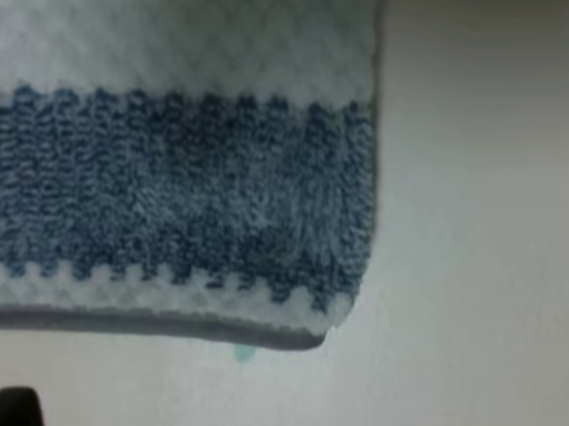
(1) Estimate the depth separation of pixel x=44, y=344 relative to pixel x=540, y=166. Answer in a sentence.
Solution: Pixel x=44, y=344 is 28 millimeters farther back.
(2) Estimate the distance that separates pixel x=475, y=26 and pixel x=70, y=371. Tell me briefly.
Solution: About 136 millimeters apart.
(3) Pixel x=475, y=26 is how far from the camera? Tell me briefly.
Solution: Roughly 175 millimeters from the viewpoint.
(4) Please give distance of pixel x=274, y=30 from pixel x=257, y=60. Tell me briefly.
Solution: Looks like 8 millimeters.
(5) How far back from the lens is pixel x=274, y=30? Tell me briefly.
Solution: Roughly 172 millimeters from the viewpoint.
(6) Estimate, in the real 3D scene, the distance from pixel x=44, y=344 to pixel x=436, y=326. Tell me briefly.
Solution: Around 104 millimeters, point to point.
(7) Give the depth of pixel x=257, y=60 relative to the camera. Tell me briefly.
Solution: About 174 millimeters.
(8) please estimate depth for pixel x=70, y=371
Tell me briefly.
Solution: Around 212 millimeters.
